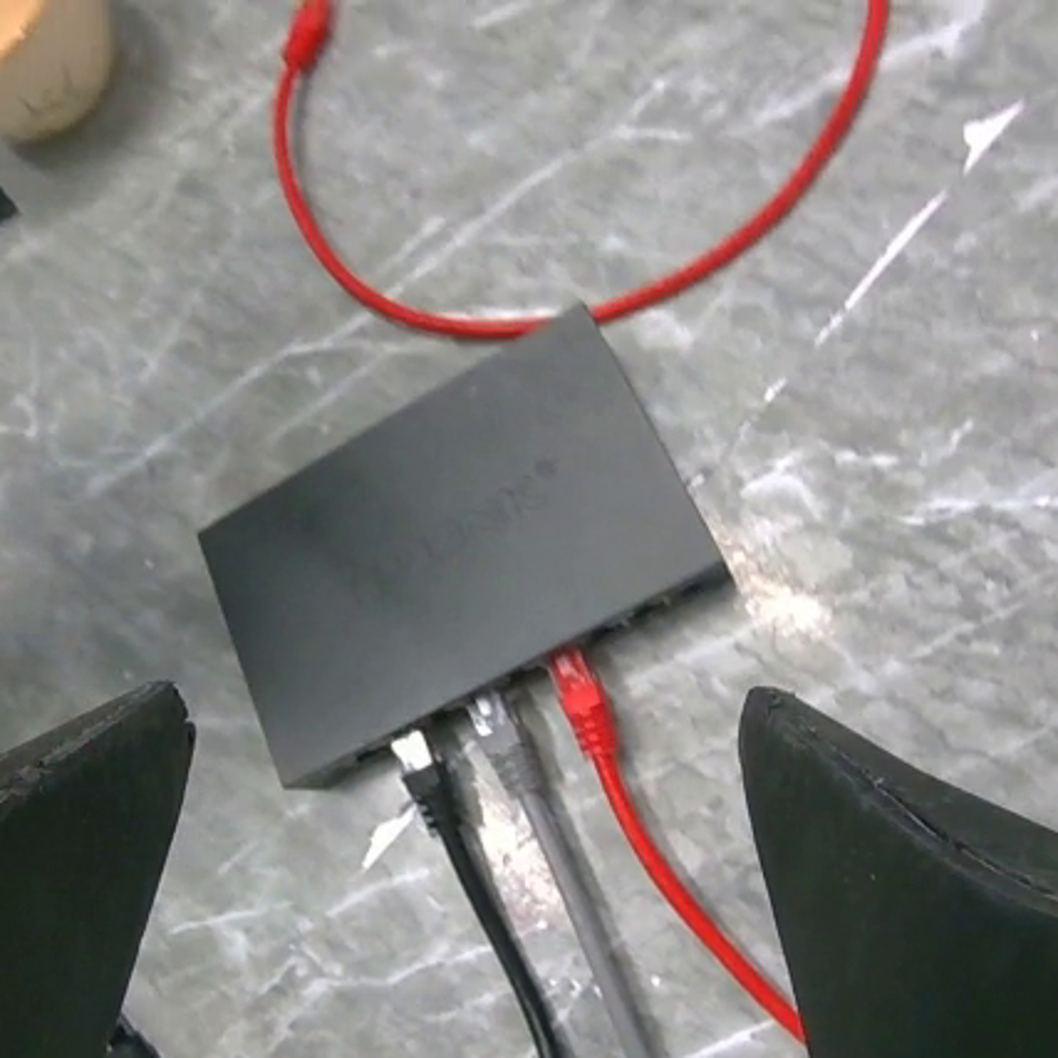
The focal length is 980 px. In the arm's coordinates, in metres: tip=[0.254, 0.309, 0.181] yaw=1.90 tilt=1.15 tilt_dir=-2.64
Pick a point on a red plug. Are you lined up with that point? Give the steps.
Red plug: pixel (296, 48)
Where the gripper would land if lowered straight down: (672, 773)
Gap right in the picture: about -0.142 m
Gap up in the picture: about 0.297 m
Picture right, in the arm's axes = (cos(yaw), sin(yaw)) = (cos(1.90), sin(1.90)) = (-0.323, 0.946)
Picture up, in the arm's axes = (-sin(yaw), cos(yaw)) = (-0.946, -0.323)
Move = gap right * picture right + gap up * picture up = -0.142 * (-0.323, 0.946) + 0.297 * (-0.946, -0.323) = (-0.235, -0.230) m
Goal = tip + move = (0.254, 0.309) + (-0.235, -0.230) = (0.019, 0.079) m
Length of the move = sqrt((-0.235)^2 + (-0.230)^2) = 0.329 m
Lined up (within 0.02 m)? 0.329 >= 0.02, so no
